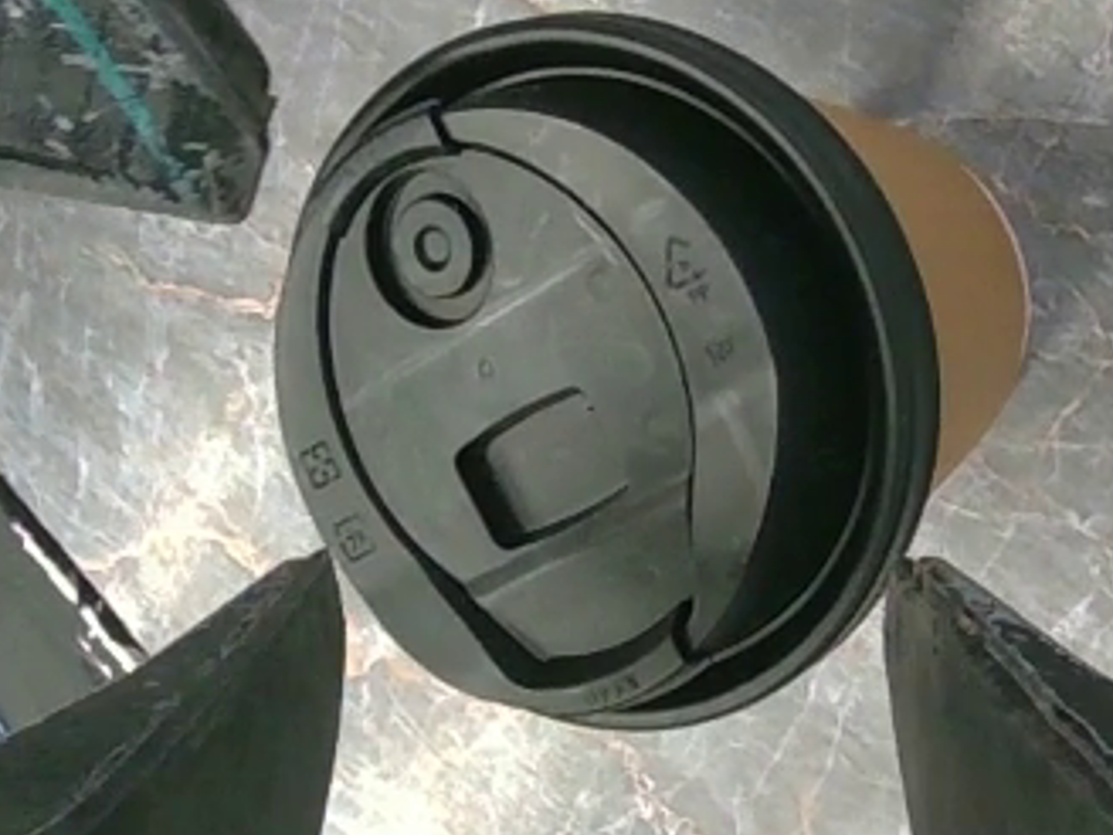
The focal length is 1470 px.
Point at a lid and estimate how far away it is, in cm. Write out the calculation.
Position in the image: (598, 330)
Edge pixels: (607, 18), (607, 721)
Size in the image = 721 - 18 = 703 px
Actual size ~ 8.1 cm
Distance from the camera = focal length * actual size / size in the image = 1470 * 8.1 / 703 = 16.9 cm
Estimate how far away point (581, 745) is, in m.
0.314
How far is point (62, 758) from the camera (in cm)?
9.2
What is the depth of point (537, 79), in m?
0.170
